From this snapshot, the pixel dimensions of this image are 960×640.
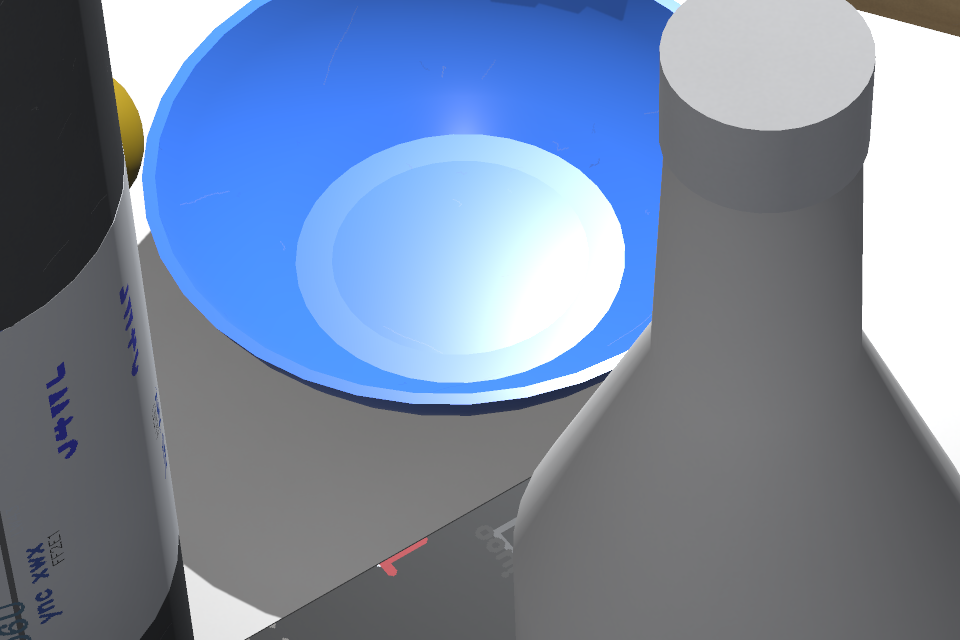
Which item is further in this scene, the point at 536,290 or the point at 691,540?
the point at 536,290

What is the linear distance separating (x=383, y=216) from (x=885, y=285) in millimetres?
119

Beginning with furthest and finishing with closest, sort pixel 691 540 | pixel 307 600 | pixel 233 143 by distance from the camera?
pixel 233 143, pixel 307 600, pixel 691 540

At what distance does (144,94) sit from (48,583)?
0.22 m

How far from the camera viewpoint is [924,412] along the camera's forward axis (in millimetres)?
886

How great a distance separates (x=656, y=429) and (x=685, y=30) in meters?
0.07

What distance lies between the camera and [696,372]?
0.58 m

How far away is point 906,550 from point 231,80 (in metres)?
0.35

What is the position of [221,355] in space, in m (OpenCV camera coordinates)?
(-0.060, 0.008, 0.903)

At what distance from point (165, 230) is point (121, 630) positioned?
119 mm

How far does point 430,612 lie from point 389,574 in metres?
0.01

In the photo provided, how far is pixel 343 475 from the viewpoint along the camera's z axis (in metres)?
0.88

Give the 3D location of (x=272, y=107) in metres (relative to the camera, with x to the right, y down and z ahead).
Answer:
(-0.049, -0.050, 0.927)

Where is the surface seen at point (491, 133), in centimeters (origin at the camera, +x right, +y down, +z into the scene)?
(0.3, -4.5, 93.9)

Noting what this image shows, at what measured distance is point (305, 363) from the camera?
880 mm

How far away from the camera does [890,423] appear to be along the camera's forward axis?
59.8 centimetres

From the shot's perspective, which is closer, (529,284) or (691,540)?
(691,540)

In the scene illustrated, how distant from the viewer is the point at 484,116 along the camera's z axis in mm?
940

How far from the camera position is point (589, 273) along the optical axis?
91.0cm

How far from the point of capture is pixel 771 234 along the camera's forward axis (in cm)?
55.2

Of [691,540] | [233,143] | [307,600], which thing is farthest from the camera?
[233,143]

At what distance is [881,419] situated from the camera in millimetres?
596
